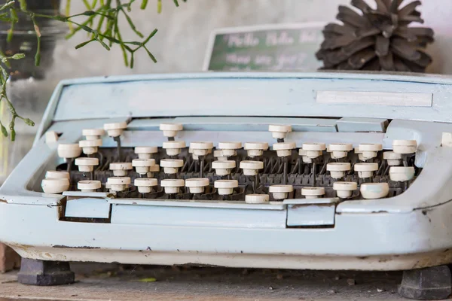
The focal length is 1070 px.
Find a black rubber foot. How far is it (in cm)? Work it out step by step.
Pixel: (44, 272)
Edges: (19, 272), (74, 275)
Span in pixels = sqrt((74 - 19)^2 + (275 - 272)^2) = 55 px
Real span: about 4.0 cm
Depth = focal length * real span / span in pixels = 1070 * 4.0 / 55 = 77.8 cm
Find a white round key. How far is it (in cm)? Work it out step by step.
Pixel: (374, 190)
Edges: (359, 190), (389, 190)
Span in pixels = 389 - 359 = 30 px
Real span: about 1.9 cm
Depth = focal length * real span / span in pixels = 1070 * 1.9 / 30 = 67.8 cm
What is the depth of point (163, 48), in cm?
116.9
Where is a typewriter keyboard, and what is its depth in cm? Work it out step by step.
Pixel: (231, 168)
Edges: (47, 171), (418, 171)
Span in pixels = 418 - 47 = 371 px
Real span: about 26.7 cm
Depth = focal length * real span / span in pixels = 1070 * 26.7 / 371 = 77.0 cm
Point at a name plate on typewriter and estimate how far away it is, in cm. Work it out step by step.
Pixel: (374, 98)
Edges: (317, 95), (432, 100)
Span in pixels = sqrt((432 - 317)^2 + (100 - 95)^2) = 115 px
Real span: about 8.5 cm
Depth = focal length * real span / span in pixels = 1070 * 8.5 / 115 = 79.1 cm
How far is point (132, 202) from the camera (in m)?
0.735
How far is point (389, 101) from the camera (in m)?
0.788
